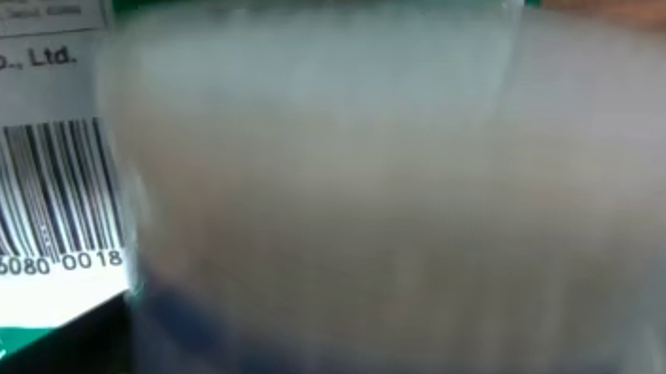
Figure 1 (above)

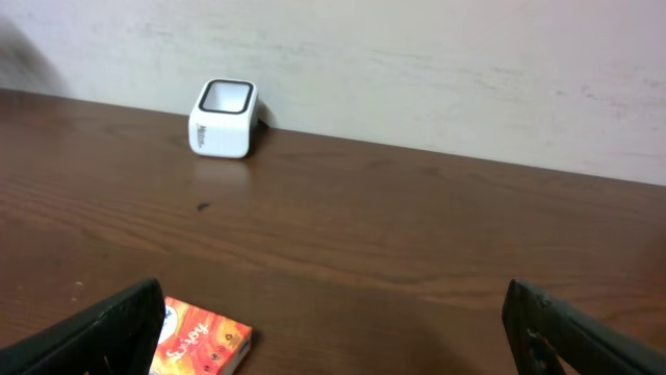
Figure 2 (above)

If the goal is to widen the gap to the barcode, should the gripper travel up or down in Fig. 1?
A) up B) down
B) down
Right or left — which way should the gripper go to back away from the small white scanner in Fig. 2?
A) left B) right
B) right
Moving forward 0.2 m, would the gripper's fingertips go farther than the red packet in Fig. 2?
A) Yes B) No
A) Yes
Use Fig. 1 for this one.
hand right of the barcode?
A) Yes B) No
A) Yes
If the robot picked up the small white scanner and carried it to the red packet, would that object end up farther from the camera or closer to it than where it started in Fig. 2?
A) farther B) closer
B) closer
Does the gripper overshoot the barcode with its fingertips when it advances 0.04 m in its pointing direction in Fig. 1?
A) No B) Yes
B) Yes
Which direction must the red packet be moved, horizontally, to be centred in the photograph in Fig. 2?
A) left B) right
B) right
